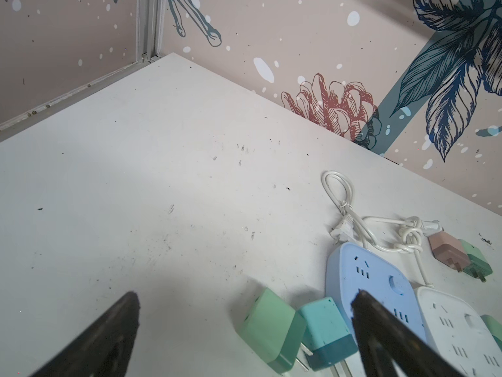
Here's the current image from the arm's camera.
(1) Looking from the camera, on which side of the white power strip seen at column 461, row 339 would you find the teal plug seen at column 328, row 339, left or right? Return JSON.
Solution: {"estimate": "left"}
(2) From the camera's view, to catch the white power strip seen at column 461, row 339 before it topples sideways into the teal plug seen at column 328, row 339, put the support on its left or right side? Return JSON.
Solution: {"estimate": "left"}
